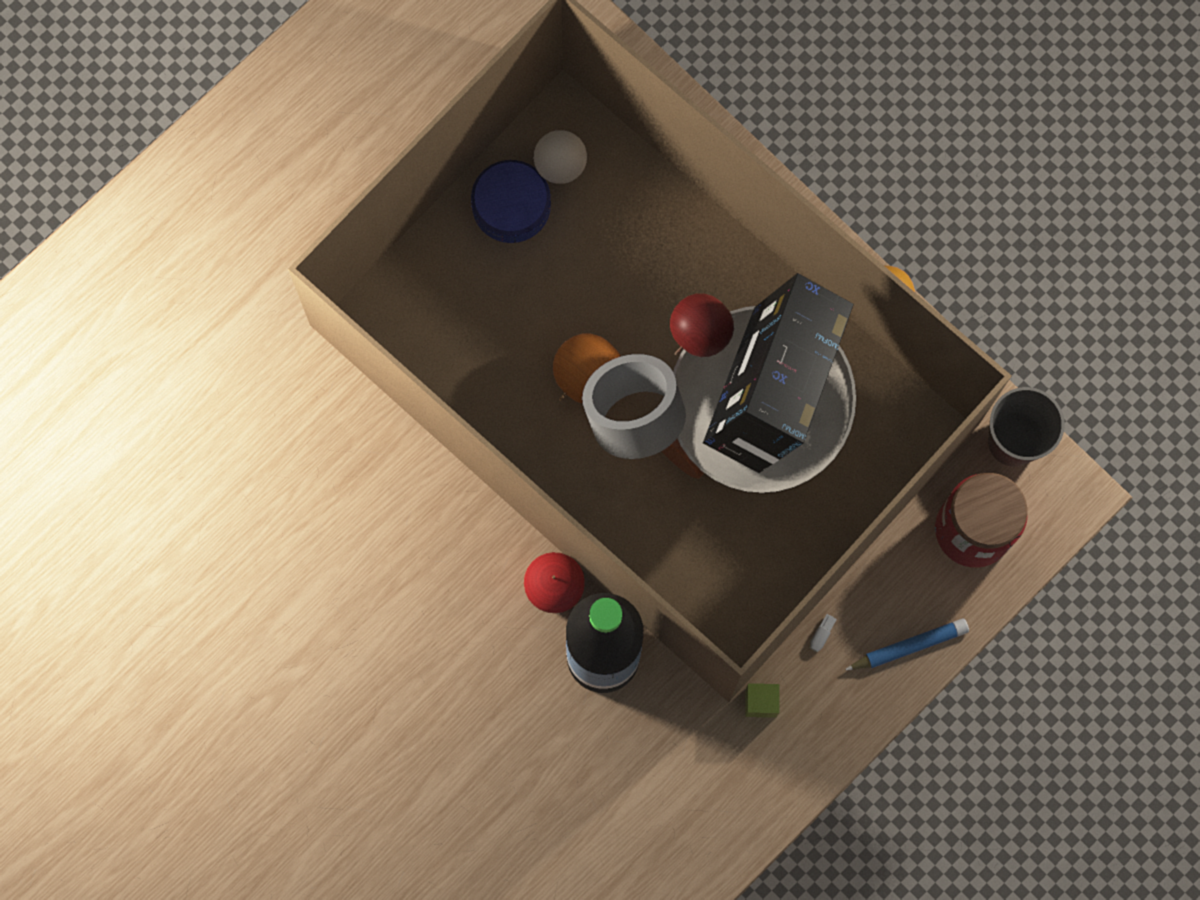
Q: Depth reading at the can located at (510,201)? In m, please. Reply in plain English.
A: 2.8 metres or so.
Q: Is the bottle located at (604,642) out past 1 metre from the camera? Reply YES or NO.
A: YES
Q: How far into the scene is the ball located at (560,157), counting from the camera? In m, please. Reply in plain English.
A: Close to 2.8 metres.
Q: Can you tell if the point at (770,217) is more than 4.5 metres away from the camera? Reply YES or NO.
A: NO
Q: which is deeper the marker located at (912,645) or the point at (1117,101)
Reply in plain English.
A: Probably the point at (1117,101).
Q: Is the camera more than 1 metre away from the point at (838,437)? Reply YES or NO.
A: YES
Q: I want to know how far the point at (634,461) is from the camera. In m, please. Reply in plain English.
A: It's 2.8 metres away.
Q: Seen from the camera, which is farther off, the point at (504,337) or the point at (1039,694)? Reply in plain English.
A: The point at (1039,694).
